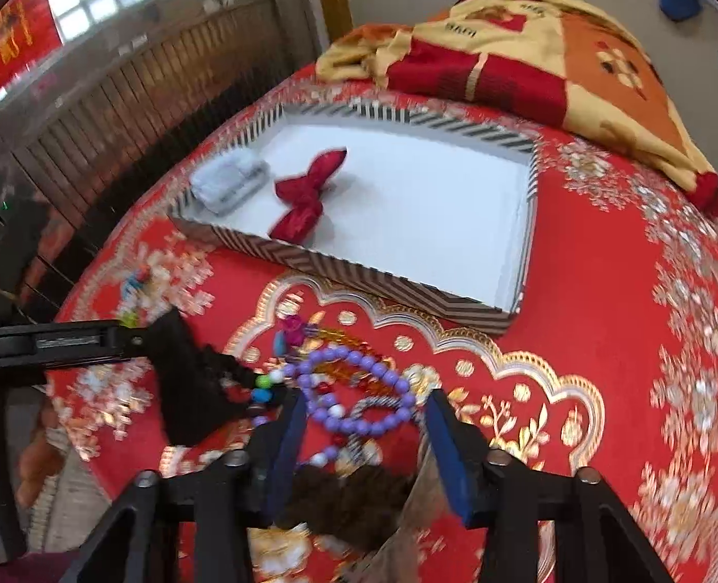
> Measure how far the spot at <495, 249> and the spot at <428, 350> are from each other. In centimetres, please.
10.7 centimetres
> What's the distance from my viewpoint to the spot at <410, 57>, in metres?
0.416 metres
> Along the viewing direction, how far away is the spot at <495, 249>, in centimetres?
24.7 centimetres
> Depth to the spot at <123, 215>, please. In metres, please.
0.443 metres
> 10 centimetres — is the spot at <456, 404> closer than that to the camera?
No
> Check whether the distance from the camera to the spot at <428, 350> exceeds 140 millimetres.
Yes
